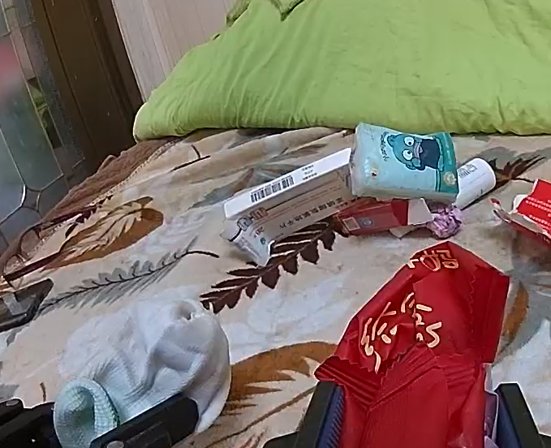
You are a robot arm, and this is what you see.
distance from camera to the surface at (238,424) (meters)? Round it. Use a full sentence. In camera coordinates, the surface at (238,424) has a depth of 0.26 meters.
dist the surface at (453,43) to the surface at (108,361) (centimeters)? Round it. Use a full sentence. Going straight from the surface at (453,43) to the surface at (108,361) covers 53 centimeters.
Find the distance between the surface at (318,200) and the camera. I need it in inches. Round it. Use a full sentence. Relative to the camera, the surface at (318,200) sits at a depth of 15 inches.
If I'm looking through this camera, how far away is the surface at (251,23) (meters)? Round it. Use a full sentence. Looking through the camera, the surface at (251,23) is about 0.73 meters away.
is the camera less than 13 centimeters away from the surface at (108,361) No
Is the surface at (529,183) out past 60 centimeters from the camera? No
